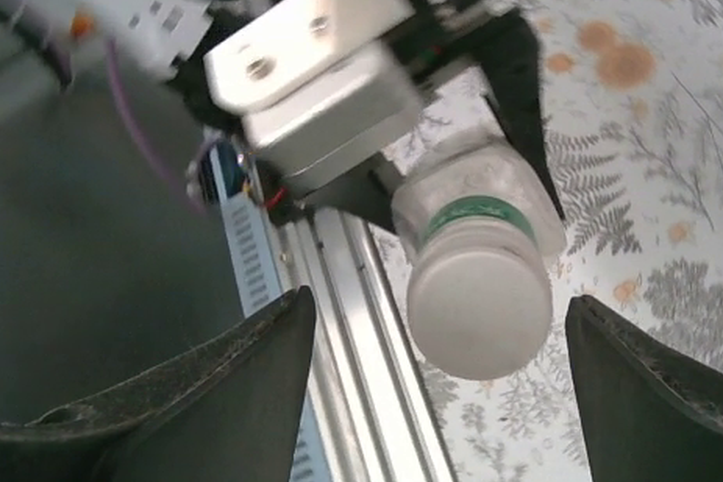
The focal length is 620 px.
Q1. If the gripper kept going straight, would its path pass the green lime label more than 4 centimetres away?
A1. no

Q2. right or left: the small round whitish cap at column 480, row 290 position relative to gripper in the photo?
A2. right

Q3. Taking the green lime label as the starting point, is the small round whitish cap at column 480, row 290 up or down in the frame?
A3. down

